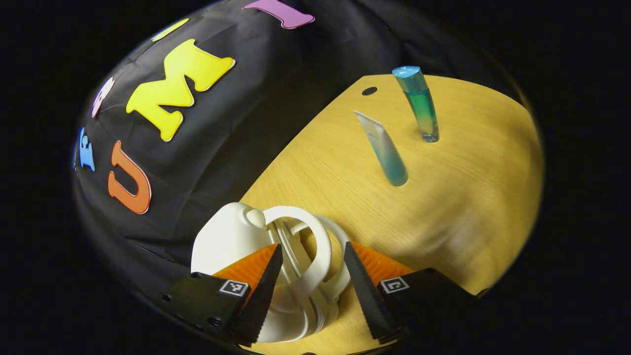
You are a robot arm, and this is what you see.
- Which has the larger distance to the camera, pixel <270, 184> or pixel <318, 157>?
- Pixel <270, 184>.
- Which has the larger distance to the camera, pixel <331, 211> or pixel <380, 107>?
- Pixel <380, 107>.
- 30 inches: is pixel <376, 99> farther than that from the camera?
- No.
